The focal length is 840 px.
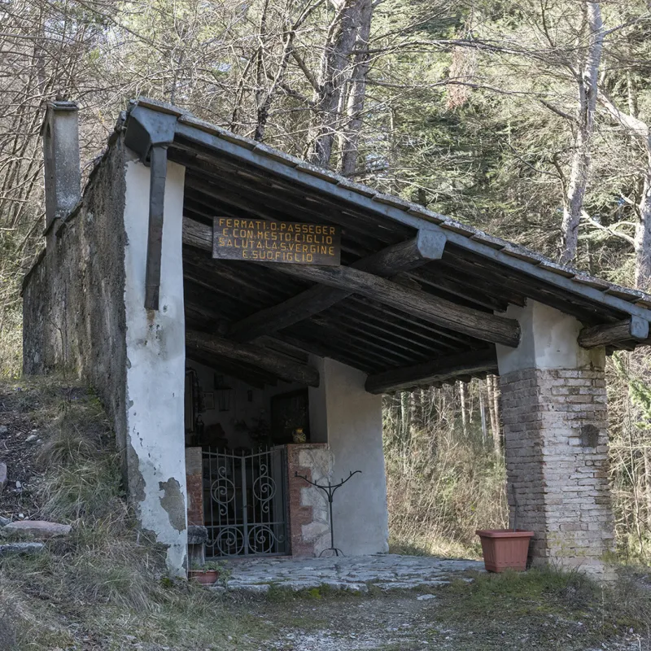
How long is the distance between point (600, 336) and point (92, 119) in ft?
32.2

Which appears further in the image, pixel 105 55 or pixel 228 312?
pixel 105 55

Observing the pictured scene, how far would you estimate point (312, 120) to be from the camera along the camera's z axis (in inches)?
534

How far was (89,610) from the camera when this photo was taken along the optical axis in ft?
17.3

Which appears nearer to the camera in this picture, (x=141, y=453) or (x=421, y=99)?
(x=141, y=453)

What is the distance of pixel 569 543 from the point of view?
25.4ft

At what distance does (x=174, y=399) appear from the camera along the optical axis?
22.4 ft

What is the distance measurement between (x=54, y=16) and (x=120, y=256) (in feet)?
17.1

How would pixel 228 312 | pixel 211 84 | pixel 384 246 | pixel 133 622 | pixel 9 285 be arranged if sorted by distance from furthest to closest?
pixel 9 285 → pixel 211 84 → pixel 228 312 → pixel 384 246 → pixel 133 622

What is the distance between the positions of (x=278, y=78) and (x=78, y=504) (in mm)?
7950

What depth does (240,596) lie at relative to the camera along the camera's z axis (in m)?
6.93

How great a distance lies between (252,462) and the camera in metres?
10.3

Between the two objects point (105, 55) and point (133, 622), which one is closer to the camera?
point (133, 622)

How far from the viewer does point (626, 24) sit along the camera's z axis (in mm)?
15062

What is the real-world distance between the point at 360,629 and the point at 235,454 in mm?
5938

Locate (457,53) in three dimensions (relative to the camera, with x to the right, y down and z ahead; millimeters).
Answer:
(2516, -5178, 16062)

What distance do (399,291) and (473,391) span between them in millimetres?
12761

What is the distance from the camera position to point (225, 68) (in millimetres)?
13375

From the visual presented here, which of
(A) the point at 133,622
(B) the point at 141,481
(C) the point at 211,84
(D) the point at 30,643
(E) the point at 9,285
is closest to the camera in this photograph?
(D) the point at 30,643

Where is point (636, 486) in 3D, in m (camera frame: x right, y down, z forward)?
(6.02, 3.11, 16.34)

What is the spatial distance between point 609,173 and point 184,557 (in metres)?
13.1

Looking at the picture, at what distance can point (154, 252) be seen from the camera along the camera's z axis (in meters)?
6.71

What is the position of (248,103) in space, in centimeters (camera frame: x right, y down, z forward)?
(-122, -351, 1338)
